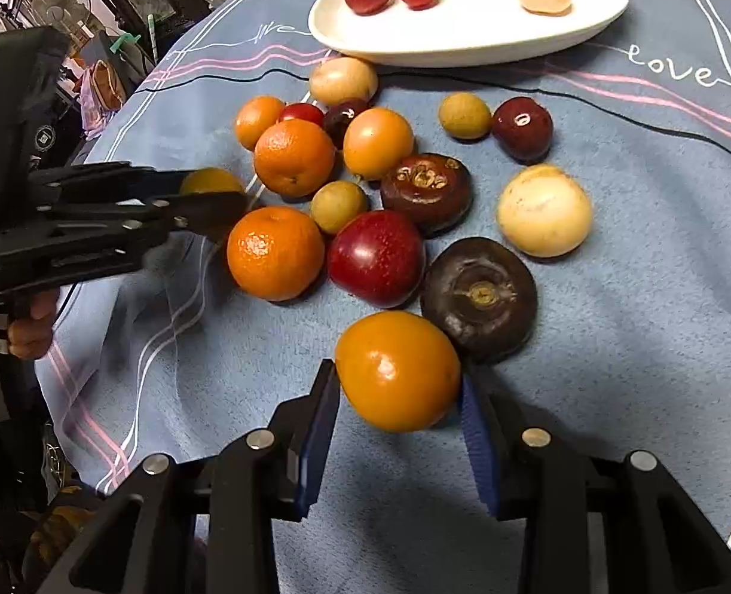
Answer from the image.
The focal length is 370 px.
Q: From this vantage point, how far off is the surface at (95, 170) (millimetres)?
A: 161 millimetres.
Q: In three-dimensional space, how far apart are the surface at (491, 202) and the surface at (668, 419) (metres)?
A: 0.123 metres.
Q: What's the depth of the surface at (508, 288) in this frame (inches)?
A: 4.8 inches.
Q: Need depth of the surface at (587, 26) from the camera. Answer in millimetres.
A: 131 millimetres.
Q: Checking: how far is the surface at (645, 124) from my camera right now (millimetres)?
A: 134 millimetres.
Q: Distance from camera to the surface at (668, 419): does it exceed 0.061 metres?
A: Yes.
